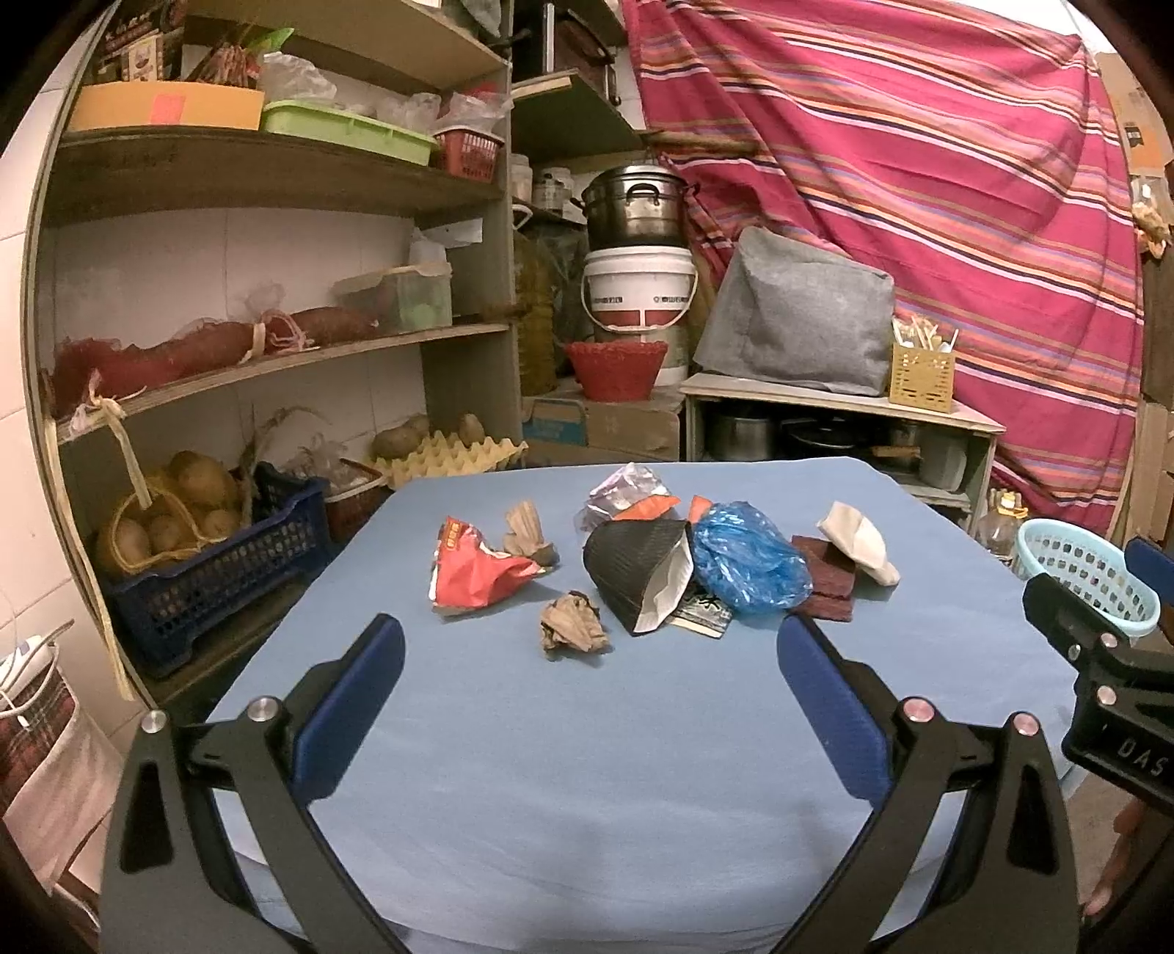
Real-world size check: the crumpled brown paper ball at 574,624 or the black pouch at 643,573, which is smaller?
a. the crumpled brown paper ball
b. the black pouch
a
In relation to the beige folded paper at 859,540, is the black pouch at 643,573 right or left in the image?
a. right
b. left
b
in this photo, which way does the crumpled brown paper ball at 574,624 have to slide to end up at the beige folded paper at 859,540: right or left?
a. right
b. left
a
